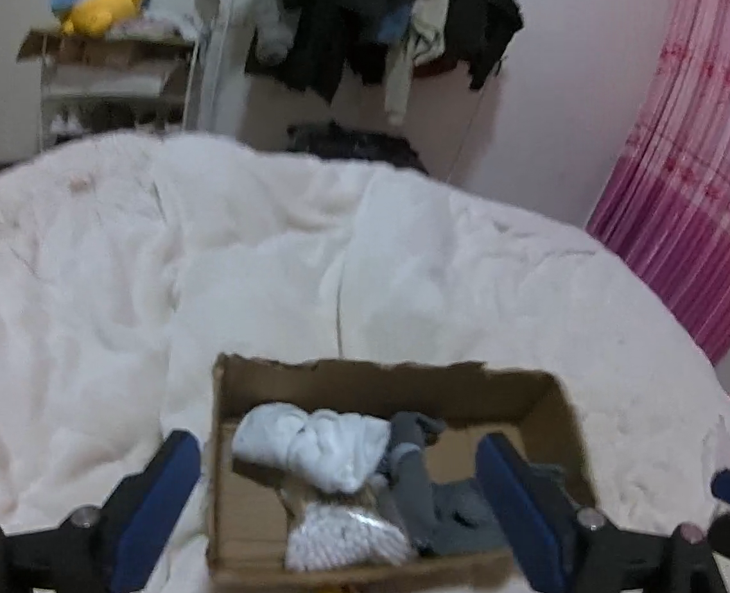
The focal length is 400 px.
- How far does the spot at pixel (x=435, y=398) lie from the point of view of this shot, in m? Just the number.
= 0.310
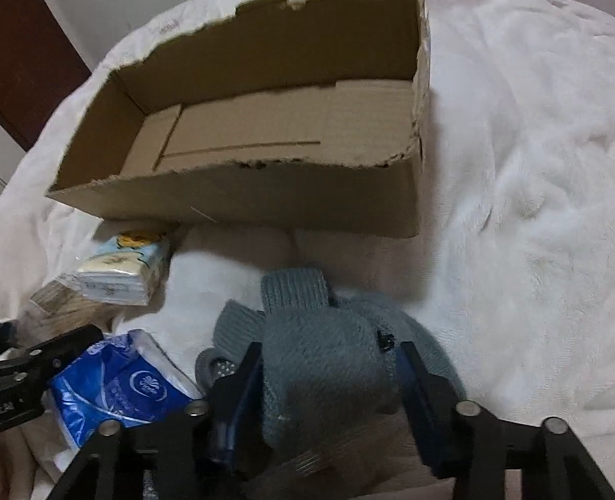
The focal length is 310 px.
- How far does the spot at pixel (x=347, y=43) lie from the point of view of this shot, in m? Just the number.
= 0.157
